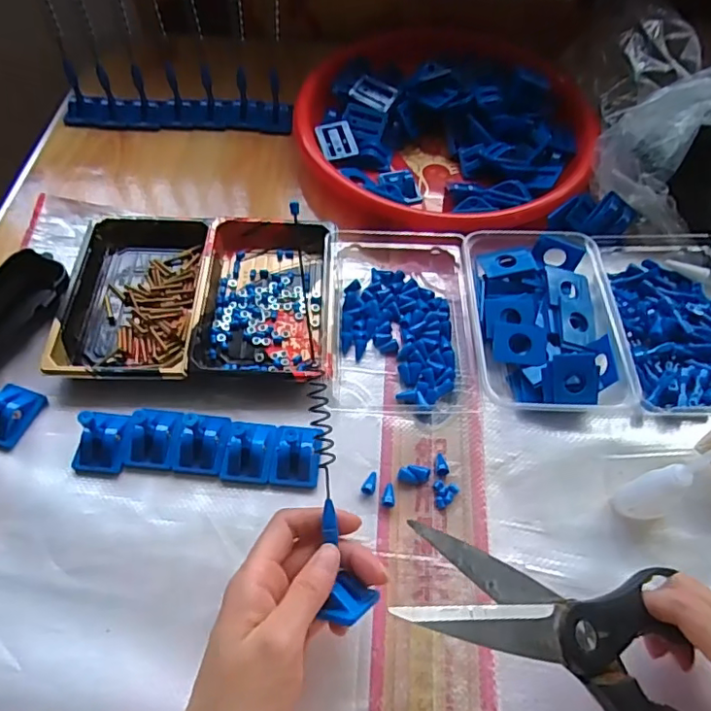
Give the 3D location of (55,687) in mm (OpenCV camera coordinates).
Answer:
(-172, 191, 317)

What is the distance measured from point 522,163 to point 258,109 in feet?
0.939

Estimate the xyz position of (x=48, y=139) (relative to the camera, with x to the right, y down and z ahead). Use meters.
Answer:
(-0.325, -0.229, 0.583)

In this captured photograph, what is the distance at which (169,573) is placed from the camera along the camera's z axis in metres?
0.352

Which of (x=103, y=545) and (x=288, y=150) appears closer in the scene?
(x=103, y=545)

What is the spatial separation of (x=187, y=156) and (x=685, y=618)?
57.1cm

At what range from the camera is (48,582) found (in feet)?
1.140

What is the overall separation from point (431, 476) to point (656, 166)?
1.160 feet

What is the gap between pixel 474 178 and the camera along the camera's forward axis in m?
0.556

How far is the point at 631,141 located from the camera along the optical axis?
50.9 centimetres

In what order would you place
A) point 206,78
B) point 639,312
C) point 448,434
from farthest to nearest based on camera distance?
1. point 206,78
2. point 639,312
3. point 448,434

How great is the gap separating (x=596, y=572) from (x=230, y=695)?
24.3cm

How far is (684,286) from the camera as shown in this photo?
0.482 m

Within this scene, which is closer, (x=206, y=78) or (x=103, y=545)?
(x=103, y=545)

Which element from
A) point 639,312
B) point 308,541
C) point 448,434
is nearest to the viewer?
point 308,541

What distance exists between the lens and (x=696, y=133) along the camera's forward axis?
0.482 meters

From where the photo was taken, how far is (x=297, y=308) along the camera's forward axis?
468mm

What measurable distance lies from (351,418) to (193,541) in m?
0.139

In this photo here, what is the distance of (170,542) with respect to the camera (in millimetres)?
363

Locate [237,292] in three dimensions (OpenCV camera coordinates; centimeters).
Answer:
(-10.1, -5.4, 47.1)

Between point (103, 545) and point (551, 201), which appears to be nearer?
point (103, 545)

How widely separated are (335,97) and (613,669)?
565 mm

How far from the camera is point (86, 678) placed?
321mm
